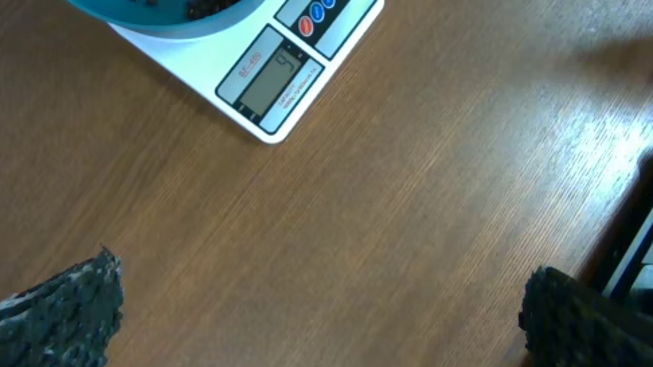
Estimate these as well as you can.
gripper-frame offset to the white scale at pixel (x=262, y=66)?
5.1 cm left / 2.8 cm down / 24.7 cm forward
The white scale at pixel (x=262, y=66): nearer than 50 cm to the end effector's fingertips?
yes
